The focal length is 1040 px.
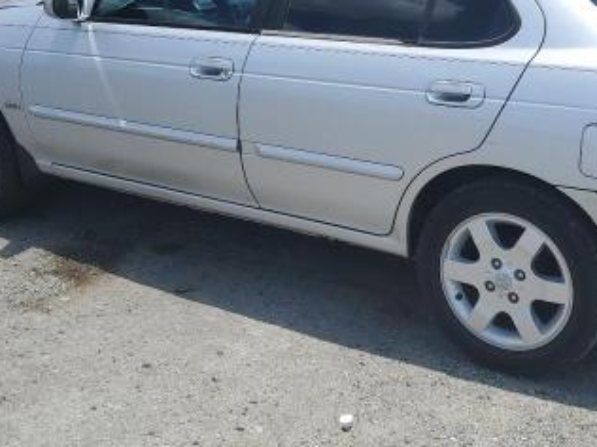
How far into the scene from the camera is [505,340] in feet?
12.2

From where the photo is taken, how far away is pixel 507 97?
11.3 ft

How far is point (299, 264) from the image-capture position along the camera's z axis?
15.7ft

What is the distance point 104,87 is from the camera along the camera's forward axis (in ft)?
15.2

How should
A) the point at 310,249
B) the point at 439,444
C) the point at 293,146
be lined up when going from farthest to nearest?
the point at 310,249
the point at 293,146
the point at 439,444

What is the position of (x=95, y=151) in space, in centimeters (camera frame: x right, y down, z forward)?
(-92, -33, 481)

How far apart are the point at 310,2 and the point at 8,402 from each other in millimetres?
1844

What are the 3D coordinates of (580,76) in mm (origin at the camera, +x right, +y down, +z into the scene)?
(924, -480, 3328)

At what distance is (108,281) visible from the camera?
4685 mm

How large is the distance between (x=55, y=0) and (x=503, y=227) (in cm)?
235

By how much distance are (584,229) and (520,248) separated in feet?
0.81

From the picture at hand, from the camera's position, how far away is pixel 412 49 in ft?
12.2

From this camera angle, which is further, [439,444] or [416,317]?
[416,317]

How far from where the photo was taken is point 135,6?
4.64m

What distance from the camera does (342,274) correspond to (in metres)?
4.68

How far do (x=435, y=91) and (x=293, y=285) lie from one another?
1.31 m

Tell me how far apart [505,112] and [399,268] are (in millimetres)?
1423

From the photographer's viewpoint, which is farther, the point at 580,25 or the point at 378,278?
the point at 378,278

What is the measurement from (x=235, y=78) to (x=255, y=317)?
0.97 m

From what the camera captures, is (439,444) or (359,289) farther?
(359,289)

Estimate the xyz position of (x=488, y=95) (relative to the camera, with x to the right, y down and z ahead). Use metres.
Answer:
(0.65, -0.44, 3.49)

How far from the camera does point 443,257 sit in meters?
3.76

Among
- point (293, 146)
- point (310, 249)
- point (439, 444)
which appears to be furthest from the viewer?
point (310, 249)
